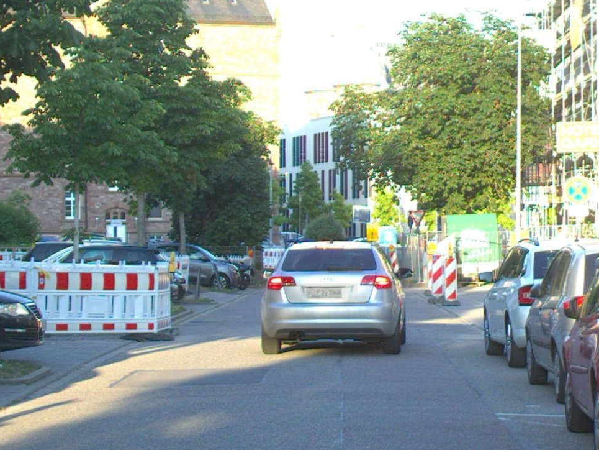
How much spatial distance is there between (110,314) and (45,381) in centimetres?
934

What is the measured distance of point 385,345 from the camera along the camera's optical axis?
2624 centimetres

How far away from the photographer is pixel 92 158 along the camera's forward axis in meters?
41.2

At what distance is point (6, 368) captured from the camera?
22692 millimetres

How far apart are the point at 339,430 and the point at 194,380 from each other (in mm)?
5987

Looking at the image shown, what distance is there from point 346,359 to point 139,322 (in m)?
6.89

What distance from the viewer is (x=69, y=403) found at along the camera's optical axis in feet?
66.0

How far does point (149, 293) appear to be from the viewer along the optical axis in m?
31.7

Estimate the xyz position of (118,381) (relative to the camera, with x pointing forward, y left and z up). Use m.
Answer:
(23.03, 1.95, -1.68)

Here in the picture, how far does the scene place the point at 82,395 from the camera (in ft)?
68.9

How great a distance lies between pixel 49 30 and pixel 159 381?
3837 mm

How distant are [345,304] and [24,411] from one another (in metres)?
6.92

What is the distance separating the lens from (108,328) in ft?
103

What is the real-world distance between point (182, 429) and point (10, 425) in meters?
1.71

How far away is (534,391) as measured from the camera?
2128 centimetres

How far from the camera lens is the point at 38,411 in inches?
763

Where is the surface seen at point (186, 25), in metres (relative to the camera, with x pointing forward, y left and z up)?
(55.27, 2.91, 5.12)

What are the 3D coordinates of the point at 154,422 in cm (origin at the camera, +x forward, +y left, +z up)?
(1774, 120, -163)
